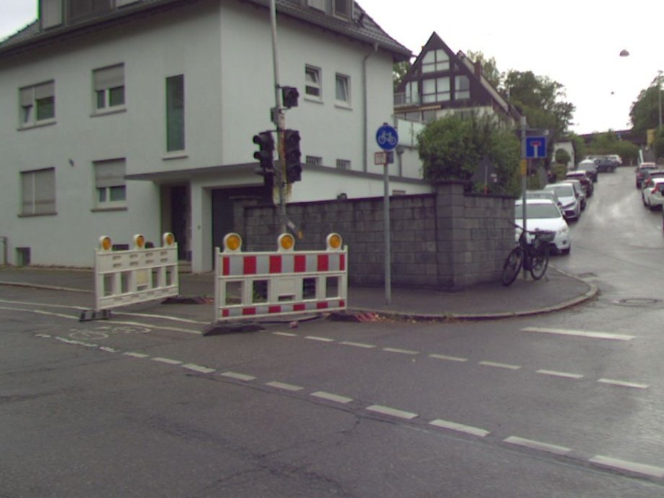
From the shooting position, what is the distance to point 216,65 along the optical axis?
20.8m

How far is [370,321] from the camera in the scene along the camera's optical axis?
1076 cm

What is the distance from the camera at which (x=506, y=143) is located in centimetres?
2512

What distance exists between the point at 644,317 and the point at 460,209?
4191 mm

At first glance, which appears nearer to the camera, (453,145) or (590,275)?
(590,275)

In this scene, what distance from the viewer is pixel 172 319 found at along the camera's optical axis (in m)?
11.9

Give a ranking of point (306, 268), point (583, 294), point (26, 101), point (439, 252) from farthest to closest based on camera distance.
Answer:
point (26, 101)
point (439, 252)
point (583, 294)
point (306, 268)

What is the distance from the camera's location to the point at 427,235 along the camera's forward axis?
1298cm

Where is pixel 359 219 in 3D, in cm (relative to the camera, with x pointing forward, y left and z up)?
(1420, -57, 55)

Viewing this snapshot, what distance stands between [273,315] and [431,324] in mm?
2310

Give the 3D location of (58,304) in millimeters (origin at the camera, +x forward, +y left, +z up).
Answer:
(15574, 5306, -1046)

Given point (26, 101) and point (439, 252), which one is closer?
point (439, 252)

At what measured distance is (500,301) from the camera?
11134 millimetres

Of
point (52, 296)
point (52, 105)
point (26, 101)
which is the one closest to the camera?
point (52, 296)

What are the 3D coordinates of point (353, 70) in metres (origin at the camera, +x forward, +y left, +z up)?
(24.99, -0.77, 6.01)

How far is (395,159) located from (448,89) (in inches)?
1531

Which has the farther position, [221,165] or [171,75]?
[171,75]

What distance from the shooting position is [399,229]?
44.0ft

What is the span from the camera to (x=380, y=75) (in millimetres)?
26118

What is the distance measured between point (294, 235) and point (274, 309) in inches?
200

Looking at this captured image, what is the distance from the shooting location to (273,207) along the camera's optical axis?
52.6ft

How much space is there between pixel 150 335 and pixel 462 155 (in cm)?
1378

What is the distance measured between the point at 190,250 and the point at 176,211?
1539 mm
